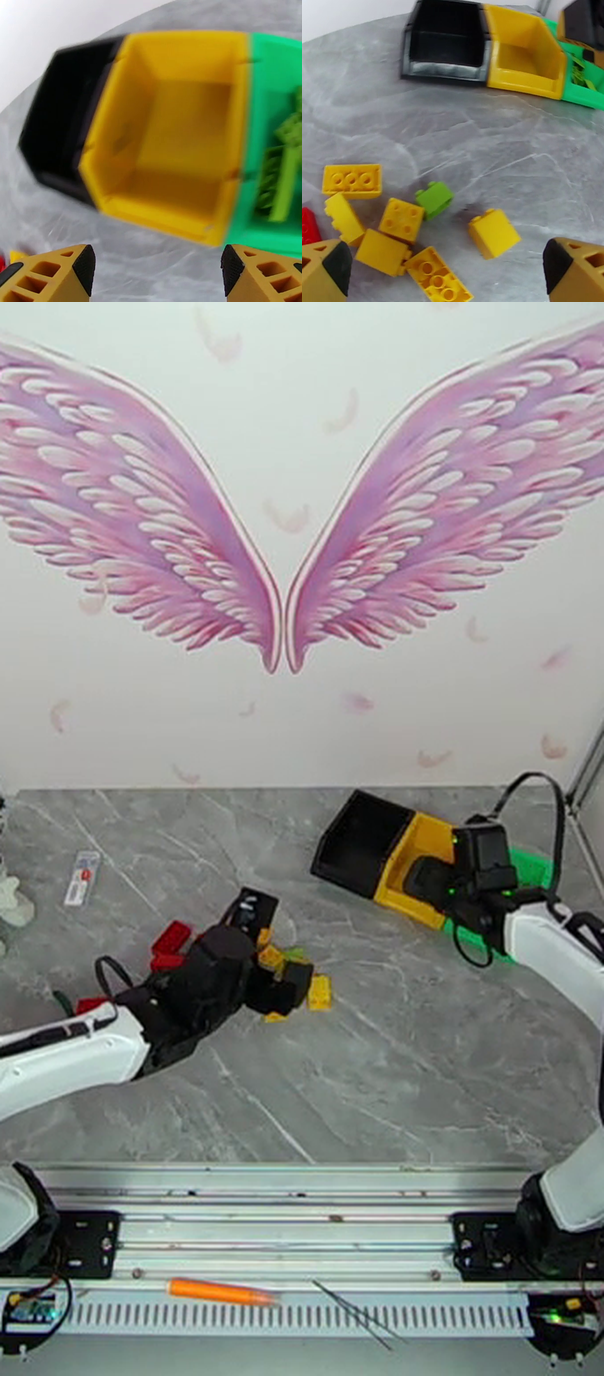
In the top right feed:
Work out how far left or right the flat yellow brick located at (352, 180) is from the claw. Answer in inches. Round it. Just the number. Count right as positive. -4
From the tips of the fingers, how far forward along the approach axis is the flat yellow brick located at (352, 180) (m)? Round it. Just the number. 0.12
